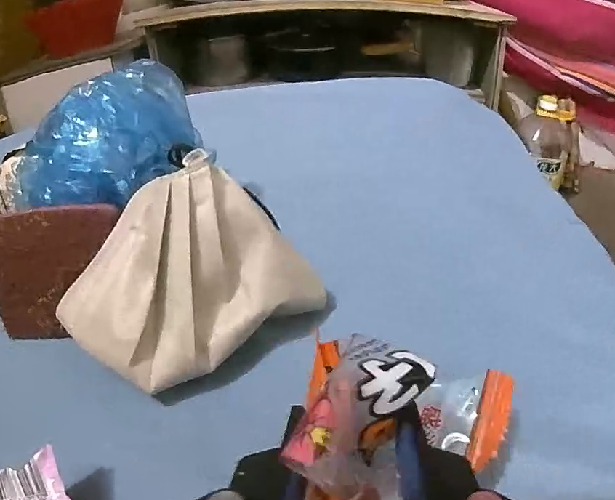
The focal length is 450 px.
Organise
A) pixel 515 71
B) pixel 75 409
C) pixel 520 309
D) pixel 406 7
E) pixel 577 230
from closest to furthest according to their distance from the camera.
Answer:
pixel 75 409 < pixel 520 309 < pixel 577 230 < pixel 406 7 < pixel 515 71

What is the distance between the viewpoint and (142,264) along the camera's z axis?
0.530 ft

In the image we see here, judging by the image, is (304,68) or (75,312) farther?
(304,68)

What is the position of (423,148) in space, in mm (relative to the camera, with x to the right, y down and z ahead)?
(86, -78, 326)

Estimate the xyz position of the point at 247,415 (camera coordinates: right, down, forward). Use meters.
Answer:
(-0.023, 0.061, 0.158)

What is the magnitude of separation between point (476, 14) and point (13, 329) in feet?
2.92

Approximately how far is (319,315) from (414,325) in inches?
1.65

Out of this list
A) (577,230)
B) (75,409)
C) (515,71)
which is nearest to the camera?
(75,409)

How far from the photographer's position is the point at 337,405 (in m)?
0.10

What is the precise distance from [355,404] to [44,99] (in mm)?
1005

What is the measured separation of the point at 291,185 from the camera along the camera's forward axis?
0.29 metres

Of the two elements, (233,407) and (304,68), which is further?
(304,68)

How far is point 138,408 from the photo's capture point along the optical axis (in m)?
0.16

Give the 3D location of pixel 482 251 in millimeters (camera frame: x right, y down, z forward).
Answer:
(92, -1, 226)

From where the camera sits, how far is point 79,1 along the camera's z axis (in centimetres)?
74.6

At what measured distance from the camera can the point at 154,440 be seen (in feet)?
0.49

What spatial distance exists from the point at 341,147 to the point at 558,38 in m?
1.18

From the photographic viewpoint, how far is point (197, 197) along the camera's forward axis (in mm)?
164

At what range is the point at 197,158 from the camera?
0.17m

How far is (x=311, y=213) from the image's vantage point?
0.858 ft

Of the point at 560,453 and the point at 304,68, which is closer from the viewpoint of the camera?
the point at 560,453

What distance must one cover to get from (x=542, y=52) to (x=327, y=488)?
4.622 ft

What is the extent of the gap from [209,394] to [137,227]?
0.232 ft
